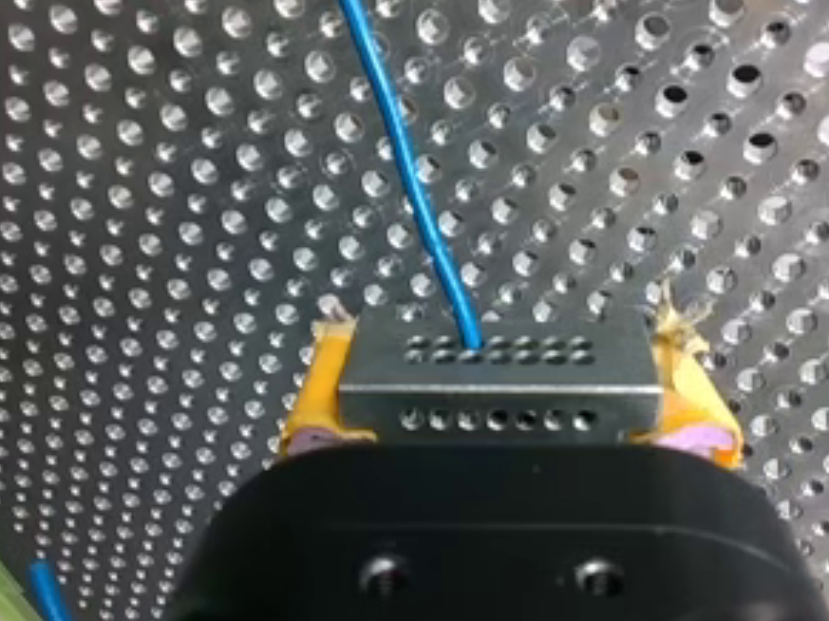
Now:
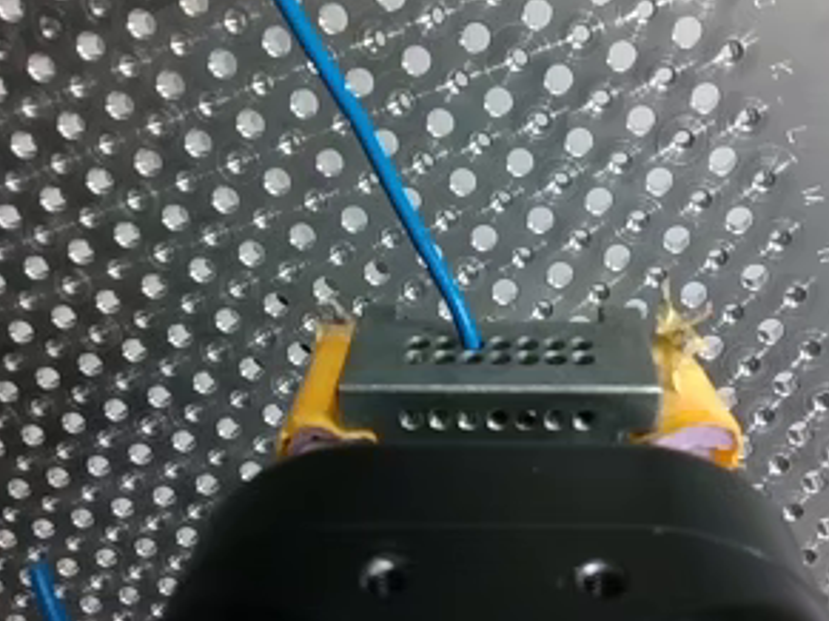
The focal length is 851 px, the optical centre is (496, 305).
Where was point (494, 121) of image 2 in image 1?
out of view
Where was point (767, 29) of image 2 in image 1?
out of view
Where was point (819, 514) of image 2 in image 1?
out of view
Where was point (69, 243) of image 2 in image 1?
out of view
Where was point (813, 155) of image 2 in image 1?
out of view
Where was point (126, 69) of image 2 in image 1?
out of view
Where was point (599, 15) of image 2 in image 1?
out of view
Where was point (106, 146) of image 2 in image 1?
out of view
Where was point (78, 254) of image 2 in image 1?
out of view
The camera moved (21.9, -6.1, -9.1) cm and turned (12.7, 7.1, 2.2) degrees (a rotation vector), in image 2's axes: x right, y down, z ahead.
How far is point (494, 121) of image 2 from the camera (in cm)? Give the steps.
In image 1: out of view, so can't triangulate
Depth by eye ≈ 27.1 cm
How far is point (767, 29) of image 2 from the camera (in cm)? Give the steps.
In image 1: out of view, so can't triangulate
Depth by eye ≈ 25.1 cm
